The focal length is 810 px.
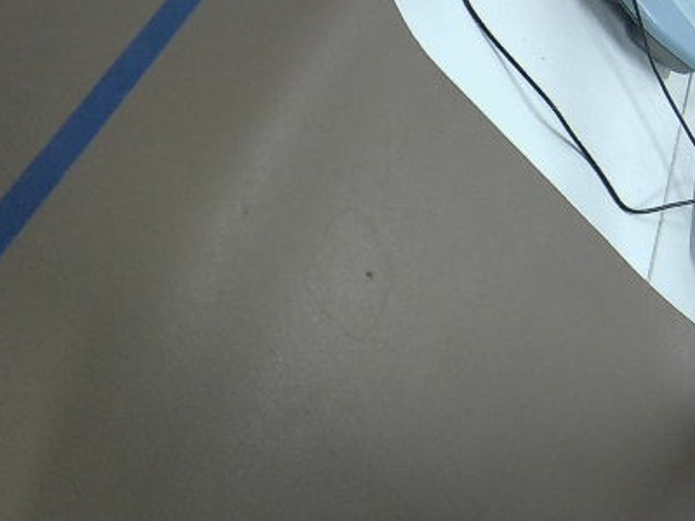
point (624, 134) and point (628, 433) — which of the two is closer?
point (628, 433)

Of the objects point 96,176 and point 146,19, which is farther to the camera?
point 146,19

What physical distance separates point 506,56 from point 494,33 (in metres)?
0.019

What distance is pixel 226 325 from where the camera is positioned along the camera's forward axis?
10.92 inches

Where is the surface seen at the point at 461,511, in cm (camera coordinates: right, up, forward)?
(4.5, -9.9, 32.4)

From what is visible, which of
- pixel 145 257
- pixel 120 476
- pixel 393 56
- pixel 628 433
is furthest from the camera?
pixel 628 433

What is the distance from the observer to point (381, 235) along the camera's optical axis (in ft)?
1.089

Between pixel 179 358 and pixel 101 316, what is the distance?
2.9 centimetres

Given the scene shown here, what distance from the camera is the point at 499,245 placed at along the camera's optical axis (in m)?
0.377

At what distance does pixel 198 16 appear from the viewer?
0.983 ft

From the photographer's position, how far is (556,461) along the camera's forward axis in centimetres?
36.6

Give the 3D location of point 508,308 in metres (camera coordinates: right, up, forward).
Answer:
(0.072, -0.021, 0.370)

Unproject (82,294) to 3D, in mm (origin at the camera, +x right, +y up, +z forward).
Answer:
(-82, -11, 247)

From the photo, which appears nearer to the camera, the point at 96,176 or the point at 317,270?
the point at 96,176

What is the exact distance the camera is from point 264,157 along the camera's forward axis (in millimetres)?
304

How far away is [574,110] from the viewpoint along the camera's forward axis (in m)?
0.640

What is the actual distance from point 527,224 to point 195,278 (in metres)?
0.184

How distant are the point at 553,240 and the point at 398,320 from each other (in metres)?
0.115

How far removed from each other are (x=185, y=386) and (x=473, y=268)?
0.152 m

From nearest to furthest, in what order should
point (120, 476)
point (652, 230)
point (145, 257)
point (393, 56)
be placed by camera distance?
point (120, 476) → point (145, 257) → point (393, 56) → point (652, 230)

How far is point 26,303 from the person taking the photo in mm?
236

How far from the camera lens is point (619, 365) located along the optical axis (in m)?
0.412

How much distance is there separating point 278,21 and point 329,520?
192 mm
